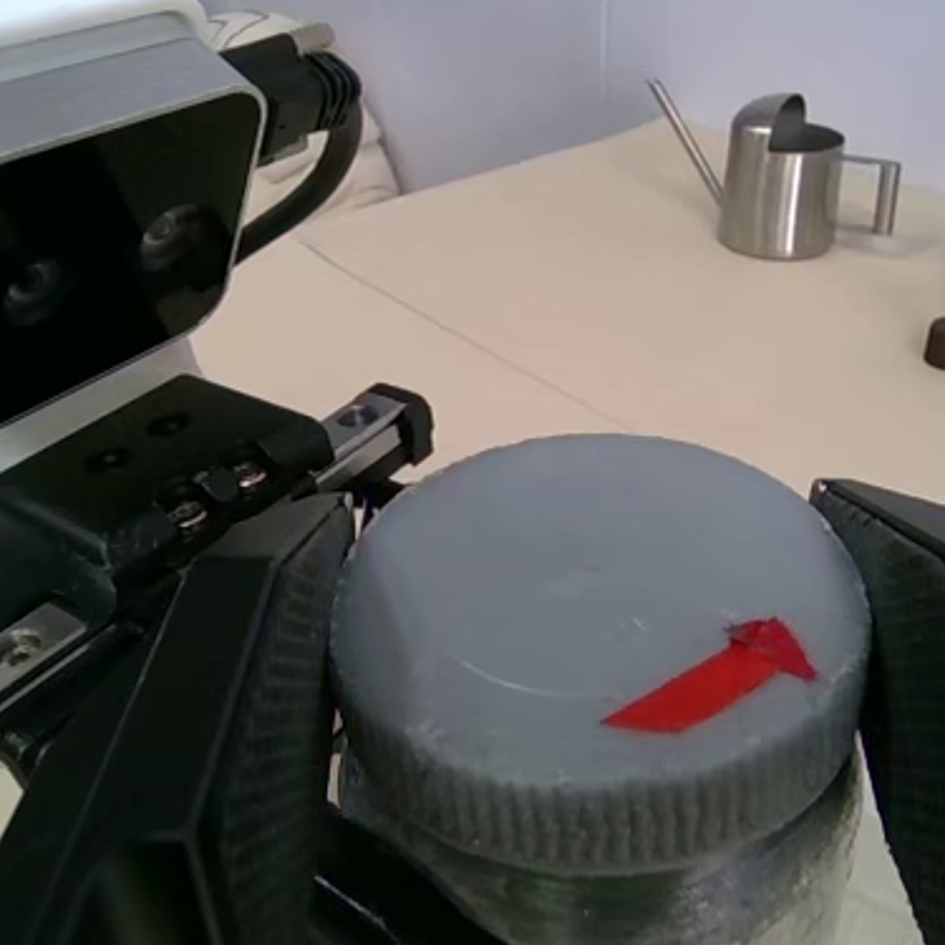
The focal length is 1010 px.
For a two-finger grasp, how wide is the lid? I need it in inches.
About 1.7 inches across.
